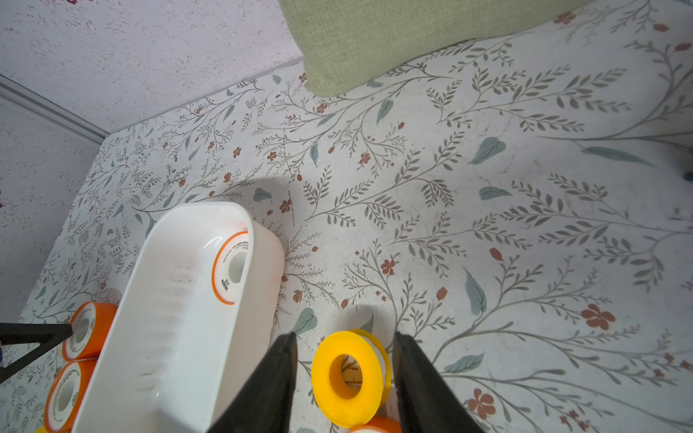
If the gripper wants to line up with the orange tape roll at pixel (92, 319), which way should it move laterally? Left
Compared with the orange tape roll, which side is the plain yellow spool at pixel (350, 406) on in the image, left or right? Right
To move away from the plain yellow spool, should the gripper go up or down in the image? Up
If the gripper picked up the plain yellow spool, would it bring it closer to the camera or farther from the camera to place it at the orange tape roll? Farther
